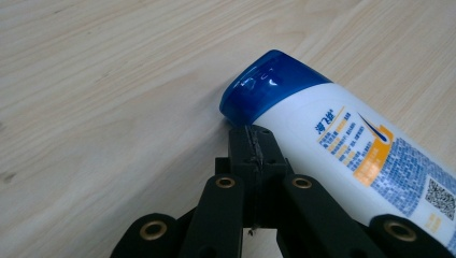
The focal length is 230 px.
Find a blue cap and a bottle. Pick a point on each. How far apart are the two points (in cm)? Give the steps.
Blue cap: pixel (278, 76), depth ≈ 11.5 cm
Bottle: pixel (344, 147), depth ≈ 10.0 cm
Difference across the image ≈ 4.2 cm
Depth difference = 11.5 - 10.0 = 1.5 cm
Straight-line distance = sqrt(difference across the image^2 + depth difference^2) = sqrt(4.2^2 + 1.5^2) = 4.5 cm
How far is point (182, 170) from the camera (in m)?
0.12
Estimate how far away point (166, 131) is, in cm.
12.7
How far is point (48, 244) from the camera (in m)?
0.10
